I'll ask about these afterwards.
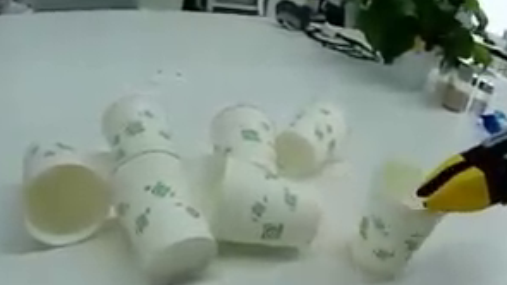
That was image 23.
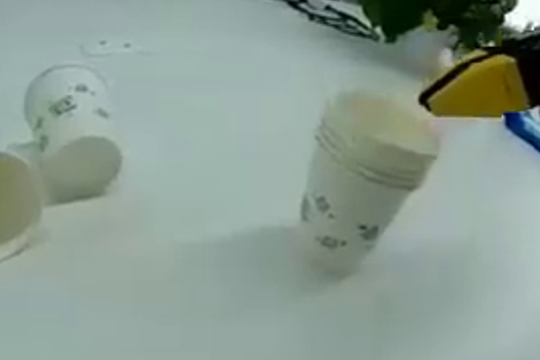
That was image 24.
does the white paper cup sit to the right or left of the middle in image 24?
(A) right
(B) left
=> (A)
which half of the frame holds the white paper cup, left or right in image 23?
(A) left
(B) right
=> (A)
